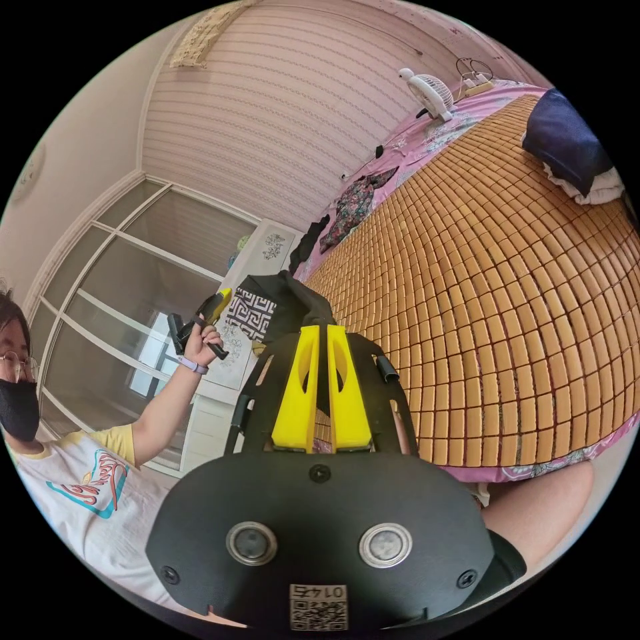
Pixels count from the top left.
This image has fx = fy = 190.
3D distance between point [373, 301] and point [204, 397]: 1.412 meters
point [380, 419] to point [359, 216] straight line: 0.925 meters
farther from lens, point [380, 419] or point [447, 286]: Point [447, 286]
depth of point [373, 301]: 0.503 meters
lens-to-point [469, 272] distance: 0.260 meters
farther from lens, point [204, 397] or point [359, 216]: Point [204, 397]
